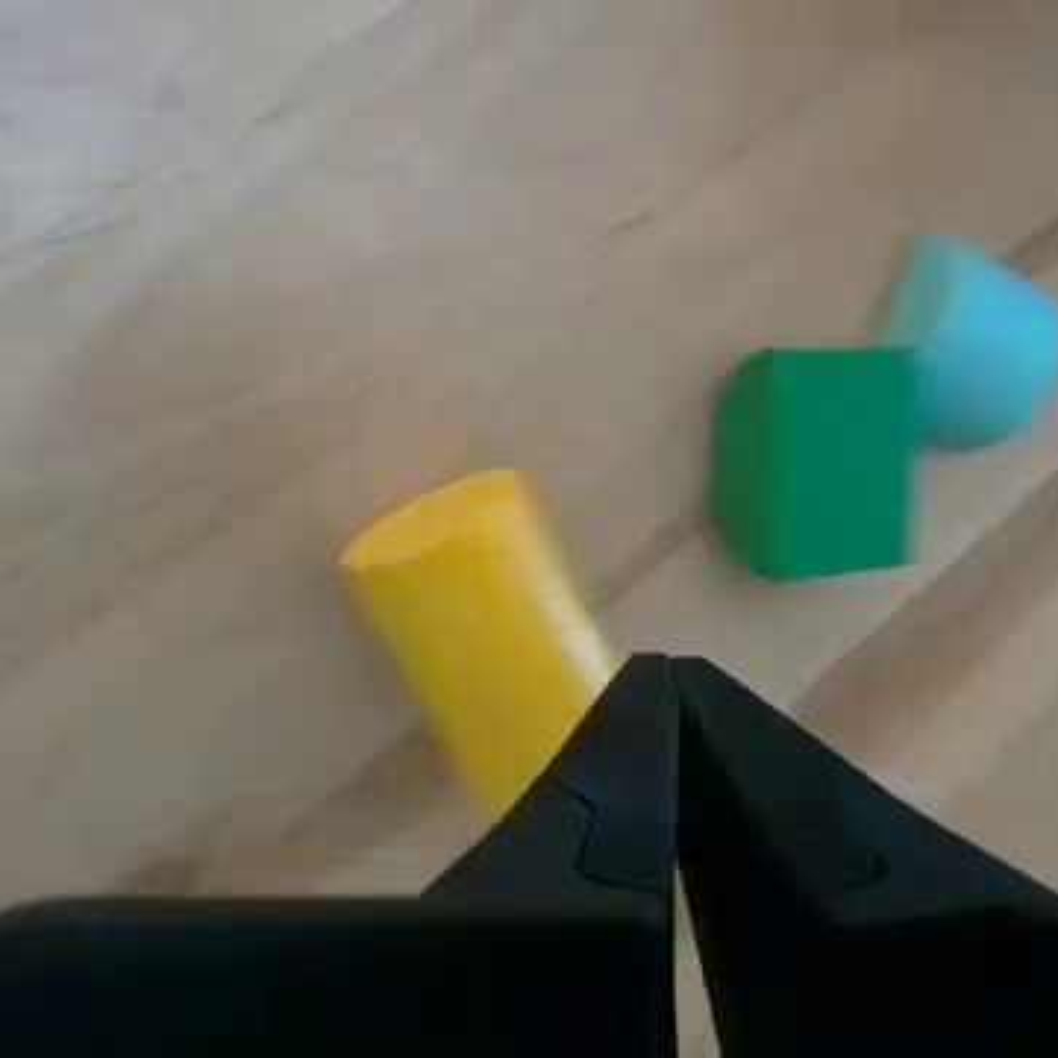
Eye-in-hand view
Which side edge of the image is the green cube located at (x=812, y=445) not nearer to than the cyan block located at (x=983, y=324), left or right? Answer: Right
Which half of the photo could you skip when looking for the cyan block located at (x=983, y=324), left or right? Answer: Left
